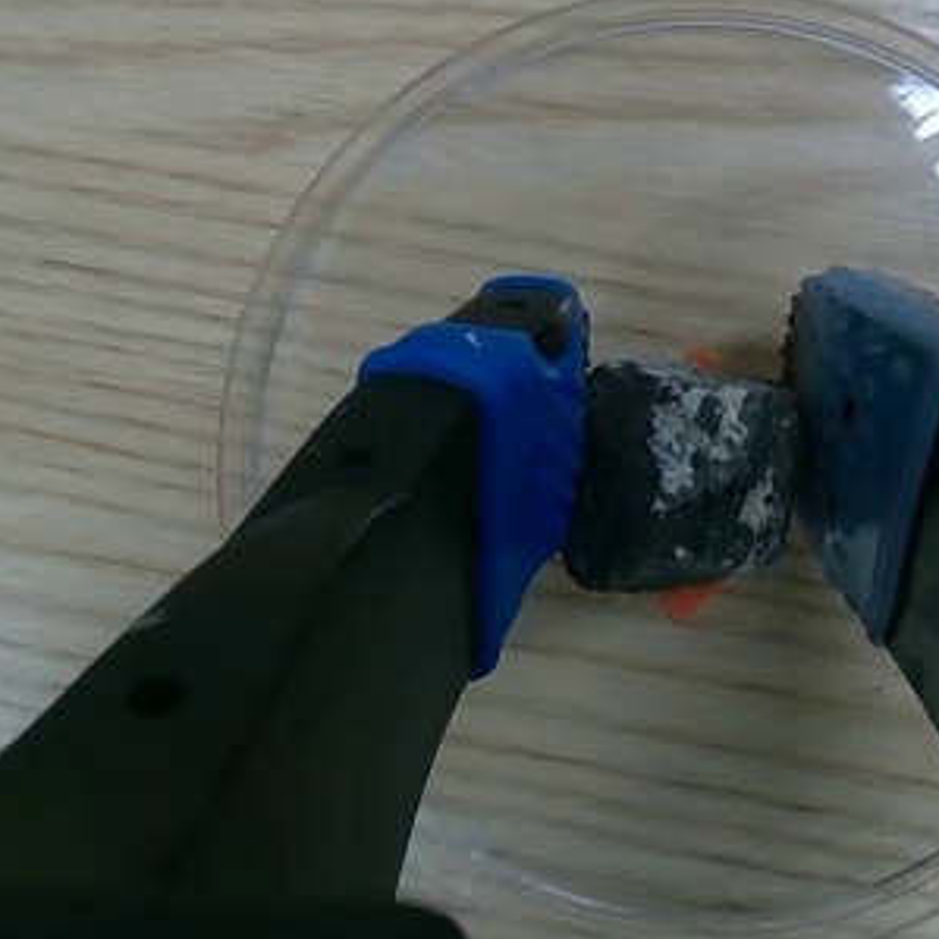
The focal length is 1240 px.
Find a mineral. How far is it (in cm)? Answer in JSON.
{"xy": [673, 478], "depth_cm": 12.9}
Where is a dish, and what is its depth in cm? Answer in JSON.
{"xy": [328, 240], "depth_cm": 13.1}
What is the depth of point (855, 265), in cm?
12.7
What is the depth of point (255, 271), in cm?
13.1
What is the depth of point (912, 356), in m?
0.114
